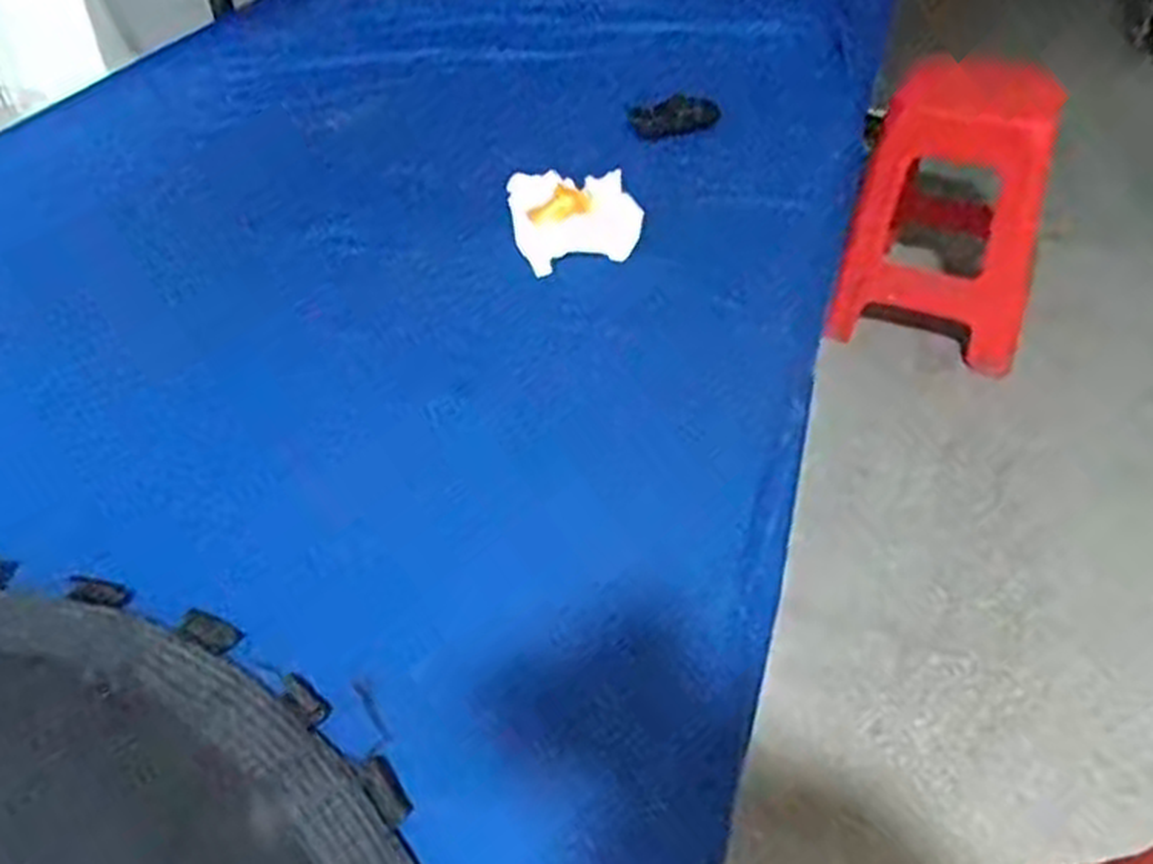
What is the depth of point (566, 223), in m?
0.917
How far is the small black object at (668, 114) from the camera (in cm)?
111.4
